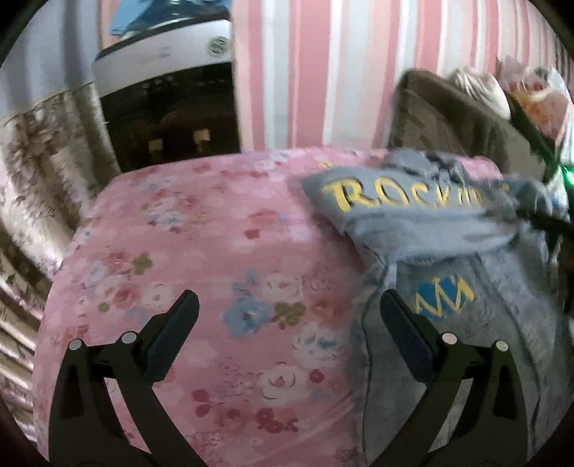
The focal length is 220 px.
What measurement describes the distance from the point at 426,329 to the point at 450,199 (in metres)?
0.26

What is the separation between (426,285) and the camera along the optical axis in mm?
188

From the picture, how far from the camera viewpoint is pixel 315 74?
664mm

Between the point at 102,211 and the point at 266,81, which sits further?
the point at 266,81

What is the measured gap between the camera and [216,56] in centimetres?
34.4

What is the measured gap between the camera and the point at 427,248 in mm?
176

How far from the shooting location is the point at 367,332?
0.438 ft

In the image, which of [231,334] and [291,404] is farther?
[231,334]

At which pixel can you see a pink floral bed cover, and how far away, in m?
[215, 252], 0.223 m

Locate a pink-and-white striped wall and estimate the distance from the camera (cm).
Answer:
(323, 72), 66.0 cm

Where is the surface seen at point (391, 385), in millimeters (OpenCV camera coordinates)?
(71, 104, 109)

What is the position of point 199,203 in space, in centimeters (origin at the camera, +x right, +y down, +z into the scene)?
(-11.8, -3.6, 28.0)

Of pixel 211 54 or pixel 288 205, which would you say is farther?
pixel 211 54

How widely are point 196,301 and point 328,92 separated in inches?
34.03

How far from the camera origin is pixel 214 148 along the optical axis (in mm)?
546

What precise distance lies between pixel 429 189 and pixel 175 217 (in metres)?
0.33

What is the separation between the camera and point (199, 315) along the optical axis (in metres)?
0.17

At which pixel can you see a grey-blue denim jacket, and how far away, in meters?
[441,230], 0.204 meters

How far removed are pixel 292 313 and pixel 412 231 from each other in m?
0.13

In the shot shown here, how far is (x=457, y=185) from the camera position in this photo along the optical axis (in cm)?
26.9
